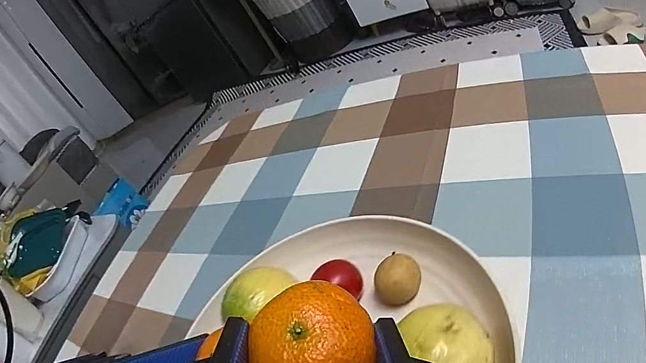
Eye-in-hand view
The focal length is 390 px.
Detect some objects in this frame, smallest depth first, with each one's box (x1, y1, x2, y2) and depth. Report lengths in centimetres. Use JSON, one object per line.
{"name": "green apple", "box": [221, 267, 297, 322], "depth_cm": 21.2}
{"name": "red cherry tomato", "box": [312, 259, 363, 300], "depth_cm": 21.7}
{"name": "beige slipper", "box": [577, 7, 642, 35], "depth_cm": 95.1}

